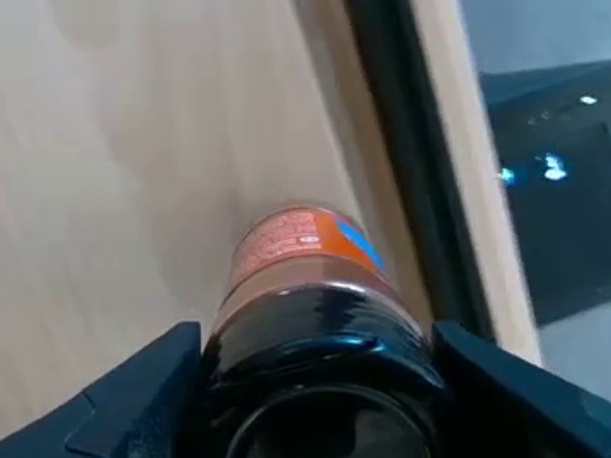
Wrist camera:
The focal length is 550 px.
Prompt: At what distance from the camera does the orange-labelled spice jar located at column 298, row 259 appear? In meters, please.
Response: It's 0.114 m away.

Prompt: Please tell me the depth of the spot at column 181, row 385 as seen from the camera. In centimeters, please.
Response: Around 8.2 cm.

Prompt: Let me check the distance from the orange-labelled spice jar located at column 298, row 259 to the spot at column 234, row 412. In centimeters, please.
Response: That's roughly 4.2 cm.

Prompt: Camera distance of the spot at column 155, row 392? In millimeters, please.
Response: About 73 mm from the camera.

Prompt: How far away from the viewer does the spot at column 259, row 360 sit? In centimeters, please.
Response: About 7.8 cm.

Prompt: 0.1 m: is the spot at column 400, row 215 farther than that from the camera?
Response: Yes

